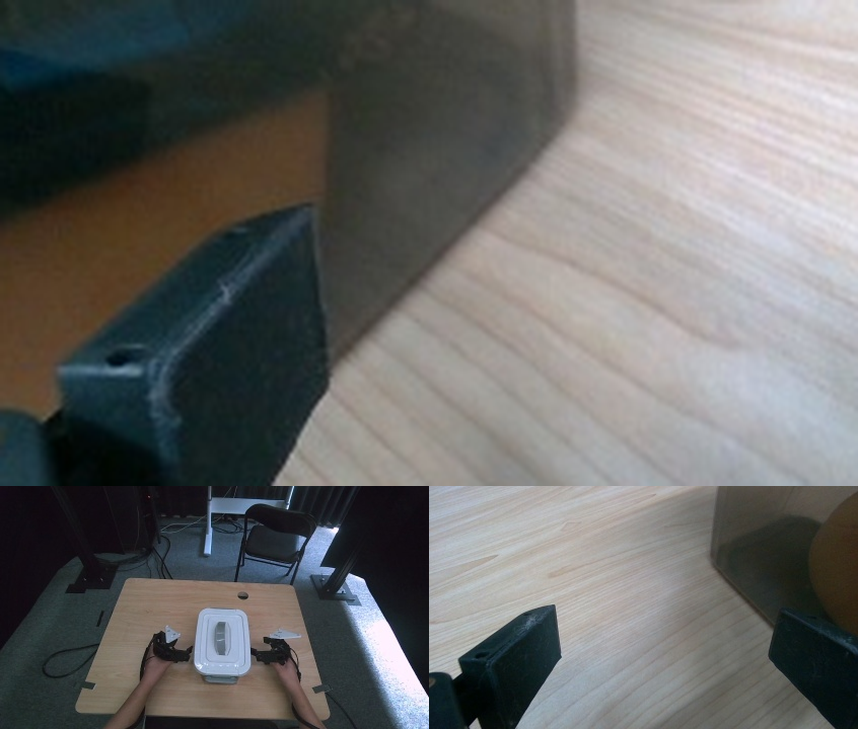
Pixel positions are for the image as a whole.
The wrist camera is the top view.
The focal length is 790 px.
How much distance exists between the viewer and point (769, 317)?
0.473 feet

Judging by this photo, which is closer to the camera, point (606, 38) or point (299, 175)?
point (299, 175)

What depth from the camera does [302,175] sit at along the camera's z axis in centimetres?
12.6

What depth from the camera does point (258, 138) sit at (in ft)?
0.37

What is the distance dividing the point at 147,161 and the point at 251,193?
0.050 ft

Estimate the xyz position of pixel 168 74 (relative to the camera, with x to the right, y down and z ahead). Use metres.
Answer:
(-0.035, -0.023, 0.114)

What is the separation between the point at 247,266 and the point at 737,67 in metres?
0.14

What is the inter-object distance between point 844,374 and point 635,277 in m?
0.04

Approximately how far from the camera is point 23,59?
0.10 metres

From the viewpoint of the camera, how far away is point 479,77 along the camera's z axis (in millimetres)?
157

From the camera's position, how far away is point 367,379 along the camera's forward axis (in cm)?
16.3

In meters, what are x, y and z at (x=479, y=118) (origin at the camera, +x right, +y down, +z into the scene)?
(0.011, -0.026, 0.163)

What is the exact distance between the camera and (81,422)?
6.7cm

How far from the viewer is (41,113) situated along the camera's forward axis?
4.14 inches

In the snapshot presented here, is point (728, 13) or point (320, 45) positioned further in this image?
point (728, 13)

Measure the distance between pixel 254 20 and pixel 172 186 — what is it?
0.100 feet

